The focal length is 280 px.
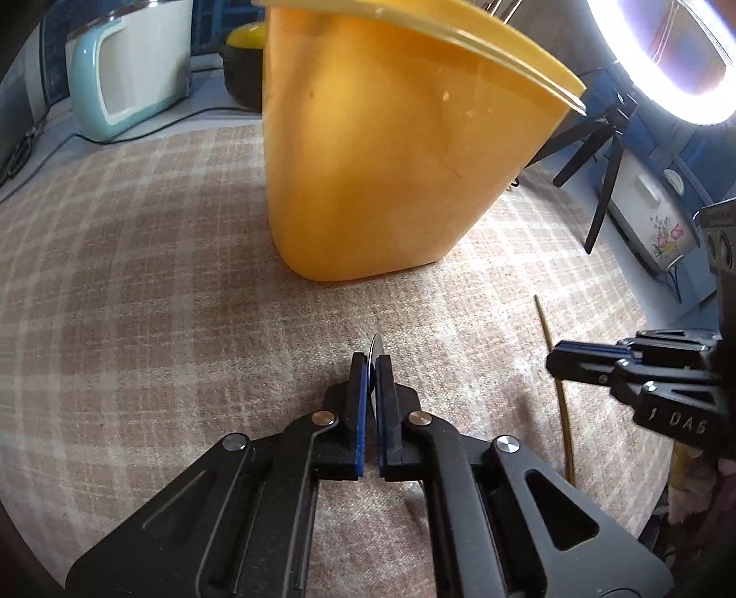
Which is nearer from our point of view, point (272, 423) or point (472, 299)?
point (272, 423)

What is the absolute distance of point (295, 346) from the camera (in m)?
0.134

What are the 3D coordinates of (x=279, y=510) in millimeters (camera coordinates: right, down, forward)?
(-19, 46, 44)

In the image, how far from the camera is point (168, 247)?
140 millimetres

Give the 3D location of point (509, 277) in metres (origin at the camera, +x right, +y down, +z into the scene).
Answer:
(0.110, -0.010, 0.203)

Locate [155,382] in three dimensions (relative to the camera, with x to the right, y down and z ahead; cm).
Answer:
(-10.3, 4.5, 10.3)

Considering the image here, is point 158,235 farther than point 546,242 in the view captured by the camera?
No

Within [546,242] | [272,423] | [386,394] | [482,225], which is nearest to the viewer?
[386,394]

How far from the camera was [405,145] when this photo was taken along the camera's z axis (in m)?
0.080

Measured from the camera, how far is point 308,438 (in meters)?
0.069

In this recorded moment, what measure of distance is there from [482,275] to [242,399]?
0.173m

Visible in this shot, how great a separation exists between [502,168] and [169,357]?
17.9cm

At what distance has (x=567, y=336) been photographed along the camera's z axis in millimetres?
190

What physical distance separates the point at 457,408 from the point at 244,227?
0.163m

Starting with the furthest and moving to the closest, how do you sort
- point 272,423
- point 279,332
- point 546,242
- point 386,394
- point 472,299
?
point 546,242, point 472,299, point 279,332, point 272,423, point 386,394

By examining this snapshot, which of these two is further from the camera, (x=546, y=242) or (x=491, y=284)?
(x=546, y=242)

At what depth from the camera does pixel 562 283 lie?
22.3 centimetres

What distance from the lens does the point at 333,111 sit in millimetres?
66

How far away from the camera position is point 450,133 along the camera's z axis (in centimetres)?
7.9

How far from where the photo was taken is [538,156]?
0.262 meters

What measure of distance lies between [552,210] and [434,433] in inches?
13.49

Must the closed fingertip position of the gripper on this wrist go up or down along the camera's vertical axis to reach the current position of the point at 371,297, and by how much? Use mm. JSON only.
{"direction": "up", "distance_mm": 31}

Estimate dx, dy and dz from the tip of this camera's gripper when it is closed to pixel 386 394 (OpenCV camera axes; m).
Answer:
(0.006, 0.000, -0.039)

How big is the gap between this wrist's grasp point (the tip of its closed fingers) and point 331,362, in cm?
1.9

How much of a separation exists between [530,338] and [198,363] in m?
0.207

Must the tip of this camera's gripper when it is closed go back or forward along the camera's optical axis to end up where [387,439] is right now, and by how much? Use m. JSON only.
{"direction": "back", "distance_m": 0.058}
